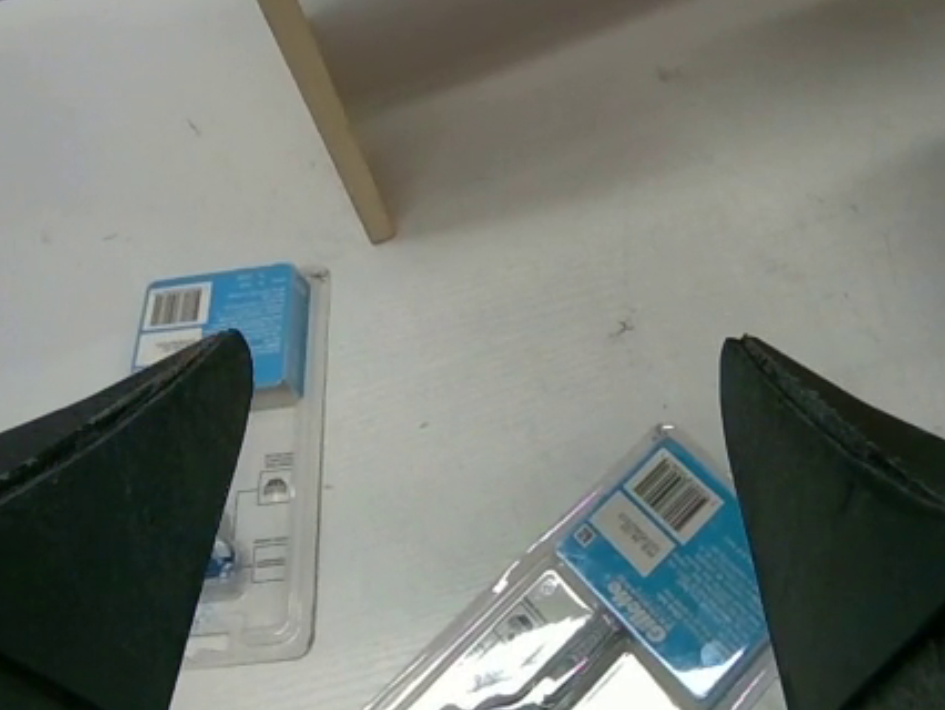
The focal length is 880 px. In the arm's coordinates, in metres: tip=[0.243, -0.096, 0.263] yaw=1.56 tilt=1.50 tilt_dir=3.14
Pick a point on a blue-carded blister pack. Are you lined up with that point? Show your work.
Blue-carded blister pack: pixel (617, 651)
Spot straight below the gripper: (581, 646)
Offset right in the picture ≈ 0.014 m
Offset up in the picture ≈ -0.002 m
Picture right, in the arm's axes = (cos(yaw), sin(yaw)) = (cos(1.56), sin(1.56)) = (0.011, 1.000)
Picture up, in the arm's axes = (-sin(yaw), cos(yaw)) = (-1.000, 0.011)
Move = offset right * picture right + offset up * picture up = 0.014 * (0.011, 1.000) + (-0.002) * (-1.000, 0.011) = (0.002, 0.014) m
New position = tip + move = (0.243, -0.096) + (0.002, 0.014) = (0.245, -0.082) m
Distance to move = sqrt(0.002^2 + 0.014^2) = 0.014 m
Lined up (within 0.02 m)? 0.014 < 0.02, so yes
